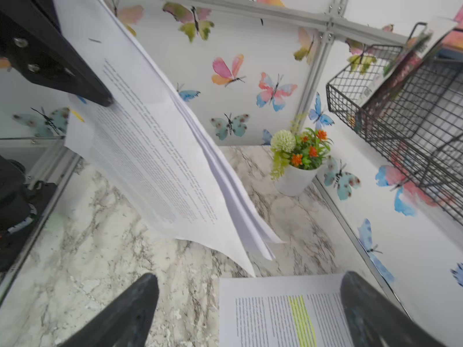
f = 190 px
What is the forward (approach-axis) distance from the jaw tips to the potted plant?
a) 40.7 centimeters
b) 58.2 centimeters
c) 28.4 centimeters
a
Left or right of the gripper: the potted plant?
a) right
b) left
a
